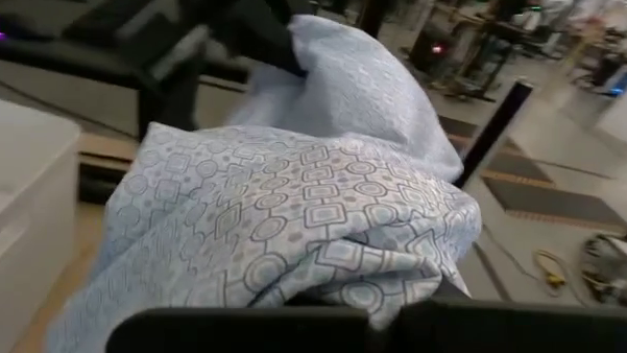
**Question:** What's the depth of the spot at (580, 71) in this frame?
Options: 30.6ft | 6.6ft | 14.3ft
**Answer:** 14.3ft

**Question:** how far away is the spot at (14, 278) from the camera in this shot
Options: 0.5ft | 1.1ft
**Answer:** 1.1ft

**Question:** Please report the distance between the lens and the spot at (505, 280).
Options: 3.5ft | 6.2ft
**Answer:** 6.2ft

